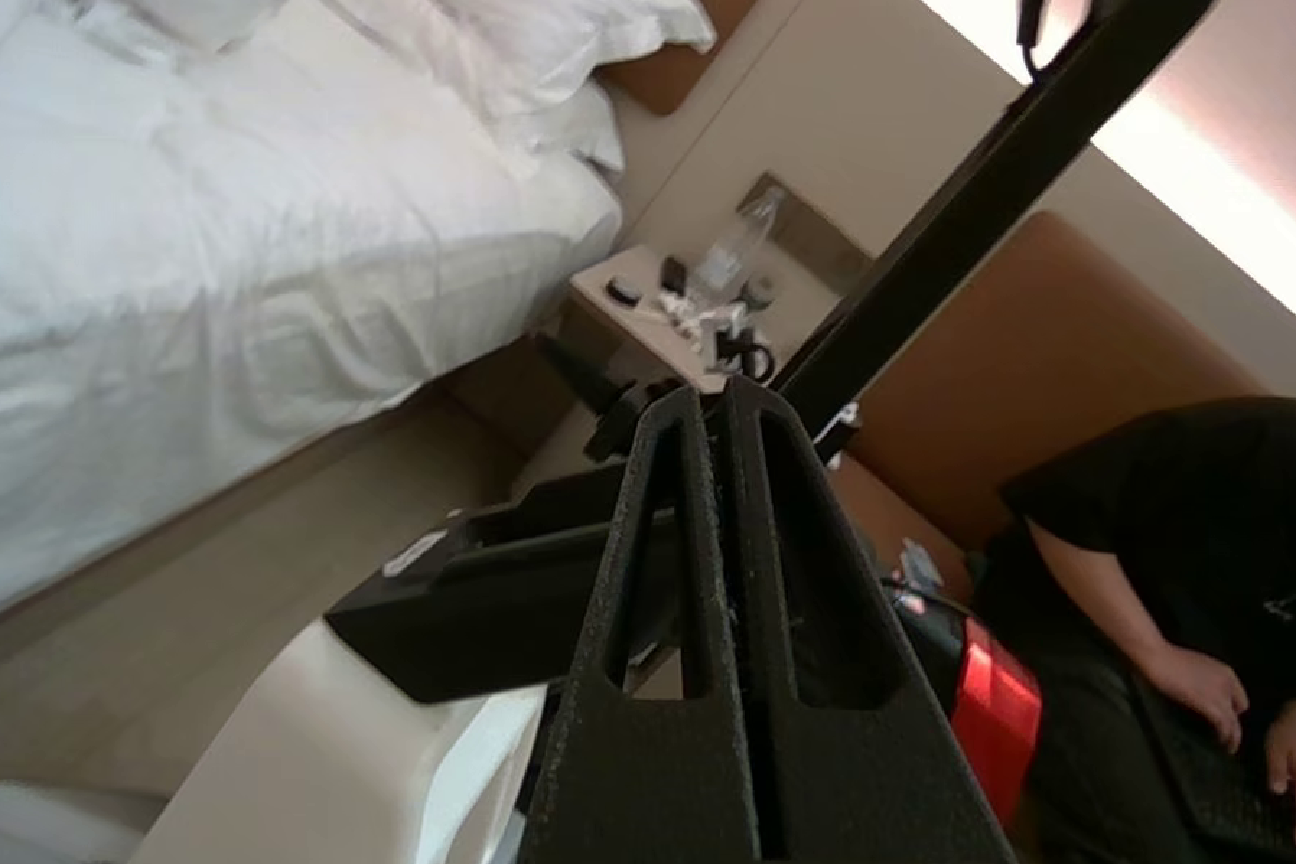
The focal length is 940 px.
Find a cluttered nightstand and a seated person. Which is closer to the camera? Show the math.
Cluttered nightstand: at (648, 307), depth ≈ 148.3 cm
Seated person: at (1234, 605), depth ≈ 120.9 cm
Comparison: 120.9 < 148.3
Closer: seated person
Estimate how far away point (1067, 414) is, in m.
1.547
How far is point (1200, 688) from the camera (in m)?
1.186
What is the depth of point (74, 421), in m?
0.604
